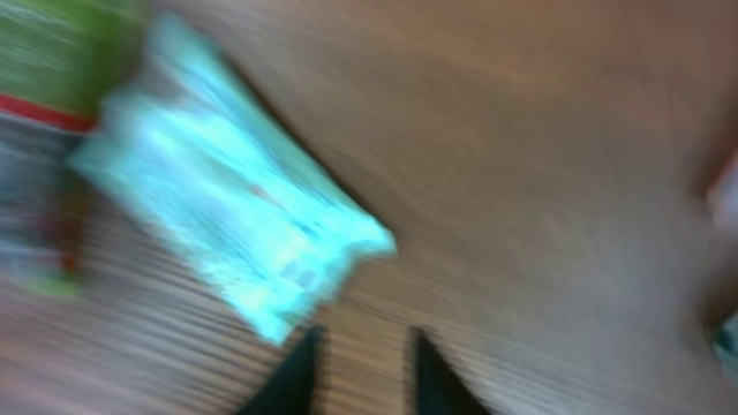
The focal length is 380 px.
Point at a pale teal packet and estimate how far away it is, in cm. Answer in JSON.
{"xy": [190, 156], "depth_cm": 17.9}
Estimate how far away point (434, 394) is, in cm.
6.1
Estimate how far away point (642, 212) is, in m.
0.175
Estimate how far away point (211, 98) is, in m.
0.183
